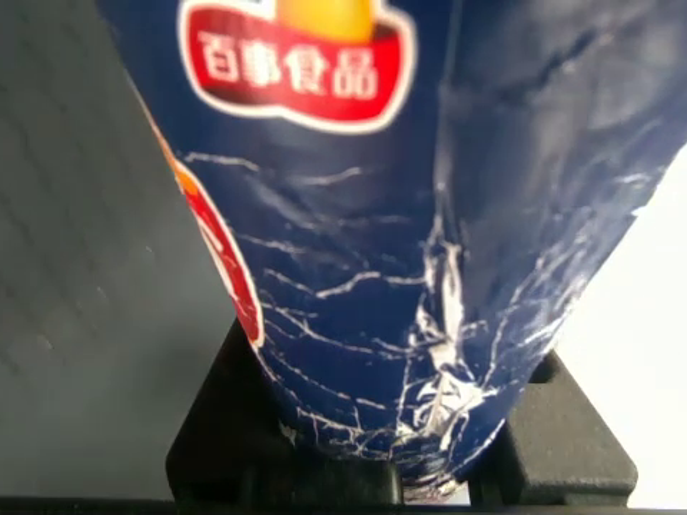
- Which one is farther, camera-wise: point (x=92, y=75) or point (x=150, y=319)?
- point (x=150, y=319)
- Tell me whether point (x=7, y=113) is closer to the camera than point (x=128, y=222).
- yes
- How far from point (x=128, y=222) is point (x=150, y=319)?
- roughly 7.9 centimetres
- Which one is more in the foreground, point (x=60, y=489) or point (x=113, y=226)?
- point (x=60, y=489)
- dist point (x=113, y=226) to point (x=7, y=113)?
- roughly 10.1 centimetres
